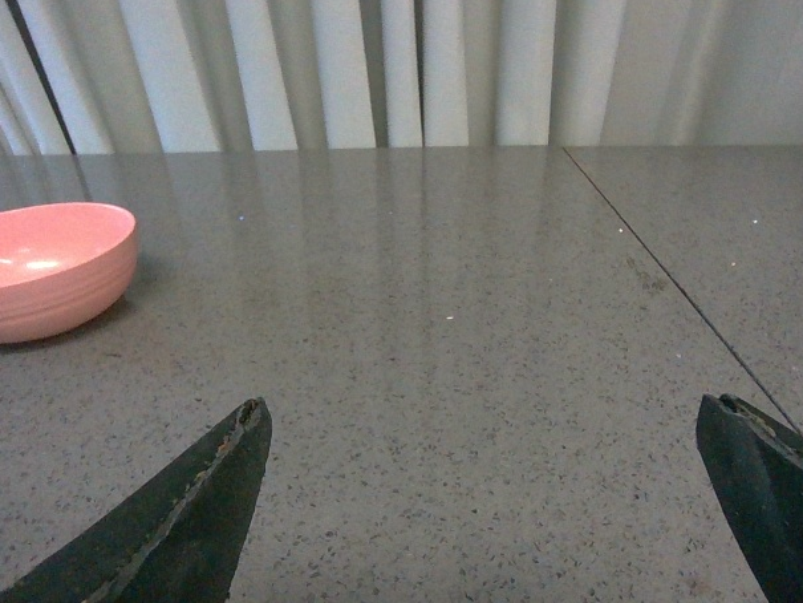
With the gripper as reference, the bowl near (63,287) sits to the left.
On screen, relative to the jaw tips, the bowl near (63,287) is higher.
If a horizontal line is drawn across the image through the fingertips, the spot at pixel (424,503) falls below it.
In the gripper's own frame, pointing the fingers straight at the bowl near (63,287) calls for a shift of 21 centimeters left and 8 centimeters down.
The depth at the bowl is 29 centimeters.
